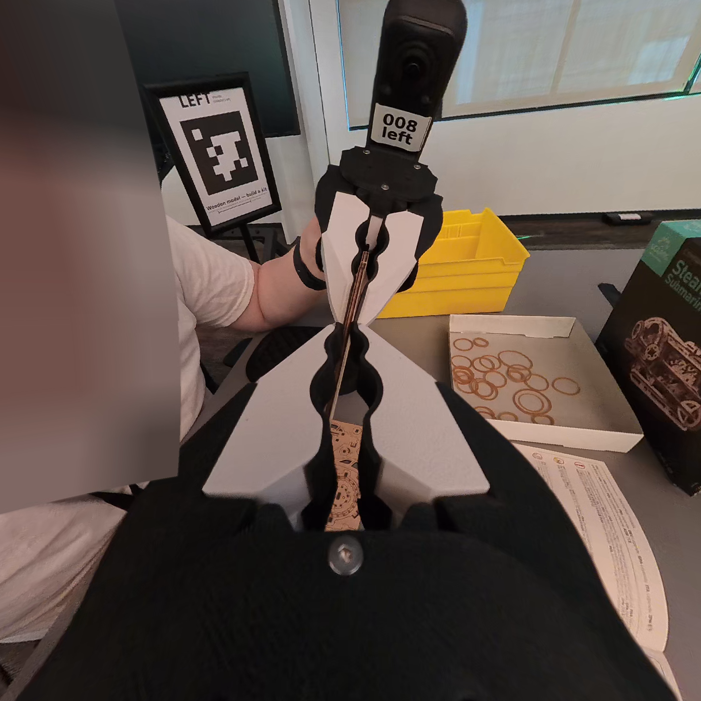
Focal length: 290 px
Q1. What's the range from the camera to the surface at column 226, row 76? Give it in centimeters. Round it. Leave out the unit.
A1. 67

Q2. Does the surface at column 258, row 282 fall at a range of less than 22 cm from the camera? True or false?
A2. False

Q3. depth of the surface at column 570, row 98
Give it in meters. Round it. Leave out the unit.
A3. 2.05

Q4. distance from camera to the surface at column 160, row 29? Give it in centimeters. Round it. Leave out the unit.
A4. 103

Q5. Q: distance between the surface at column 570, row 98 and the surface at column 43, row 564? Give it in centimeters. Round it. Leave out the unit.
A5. 319

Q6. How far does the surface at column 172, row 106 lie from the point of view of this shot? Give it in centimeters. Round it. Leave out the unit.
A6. 63

